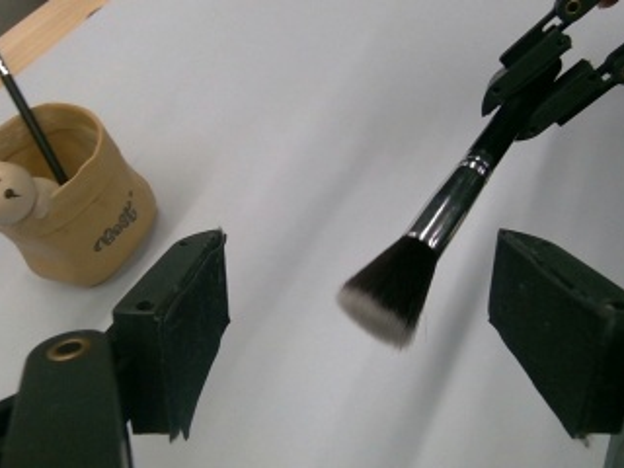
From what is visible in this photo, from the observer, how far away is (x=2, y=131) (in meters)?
0.23

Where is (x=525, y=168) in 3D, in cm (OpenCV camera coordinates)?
(14.6, -4.5, 28.7)

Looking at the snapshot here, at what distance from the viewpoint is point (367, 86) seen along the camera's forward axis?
13.19 inches

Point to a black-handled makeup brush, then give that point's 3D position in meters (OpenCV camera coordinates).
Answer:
(435,229), at (0.039, -0.002, 0.133)

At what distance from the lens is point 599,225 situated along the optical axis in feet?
0.86

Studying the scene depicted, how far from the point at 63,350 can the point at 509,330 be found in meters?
0.09

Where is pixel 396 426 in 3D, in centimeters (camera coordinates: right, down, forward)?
(4.4, 9.9, 21.7)

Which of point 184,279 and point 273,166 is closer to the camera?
point 184,279

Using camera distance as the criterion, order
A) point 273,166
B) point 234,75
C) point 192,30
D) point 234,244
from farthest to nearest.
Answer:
point 192,30, point 234,75, point 273,166, point 234,244

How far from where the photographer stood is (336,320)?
0.807ft

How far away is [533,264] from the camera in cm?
8.7

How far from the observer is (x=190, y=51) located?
1.216ft

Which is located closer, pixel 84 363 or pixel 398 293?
pixel 84 363

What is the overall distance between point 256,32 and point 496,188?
0.25m

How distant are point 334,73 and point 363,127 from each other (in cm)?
6.4

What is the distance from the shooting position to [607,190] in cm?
27.4

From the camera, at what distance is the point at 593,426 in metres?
0.07

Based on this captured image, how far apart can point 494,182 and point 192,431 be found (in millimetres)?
241
